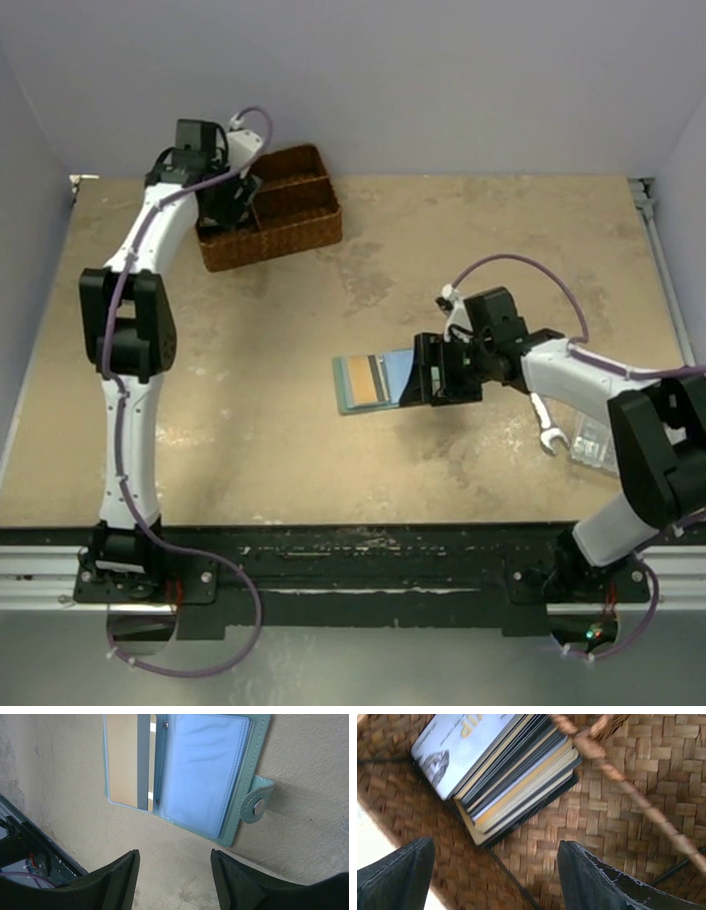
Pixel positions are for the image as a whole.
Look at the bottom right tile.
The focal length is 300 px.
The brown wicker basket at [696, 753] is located 13cm from the end effector's fingertips.
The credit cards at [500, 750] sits 7cm from the gripper's fingertips.
